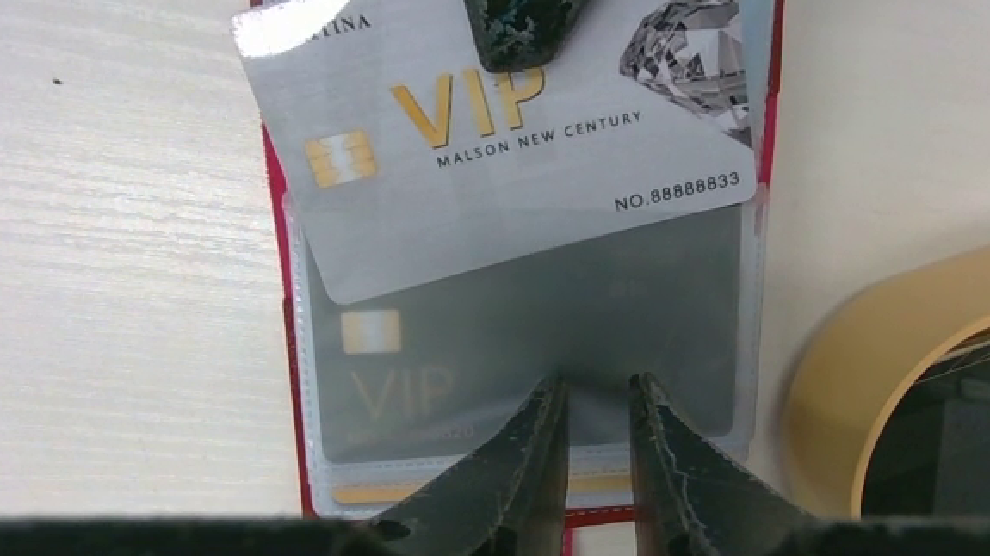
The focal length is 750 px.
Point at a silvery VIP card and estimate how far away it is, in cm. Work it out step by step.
Position in the image: (464, 169)
Edge pixels: (282, 161), (741, 46)
Size in pixels = √((741 − 282)² + (161 − 46)²) = 473 px
Real size ≈ 8.8 cm
Depth = focal length × real size ÷ size in pixels = 750 × 8.8 ÷ 473 = 14.0 cm
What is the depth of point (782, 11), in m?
0.157
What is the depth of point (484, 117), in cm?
13.6
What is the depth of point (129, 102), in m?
0.142
